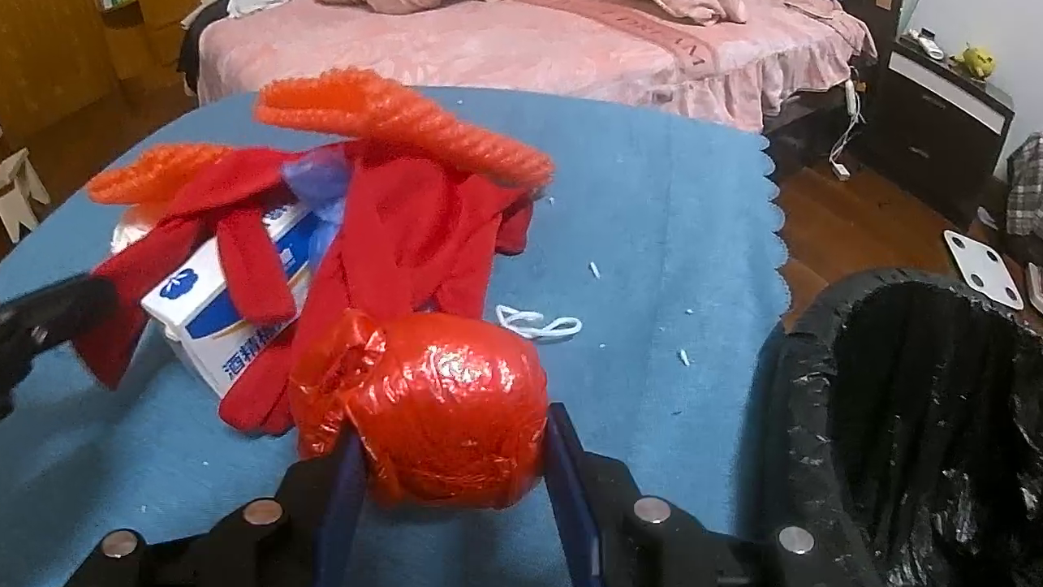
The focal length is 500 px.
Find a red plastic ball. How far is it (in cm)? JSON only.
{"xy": [448, 410], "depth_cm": 10.4}
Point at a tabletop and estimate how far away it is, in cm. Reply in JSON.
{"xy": [659, 239], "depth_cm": 25.3}
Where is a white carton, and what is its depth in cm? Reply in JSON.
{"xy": [229, 304], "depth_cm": 17.9}
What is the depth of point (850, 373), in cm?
19.8
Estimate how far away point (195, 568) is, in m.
0.063
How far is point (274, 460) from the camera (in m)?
0.177
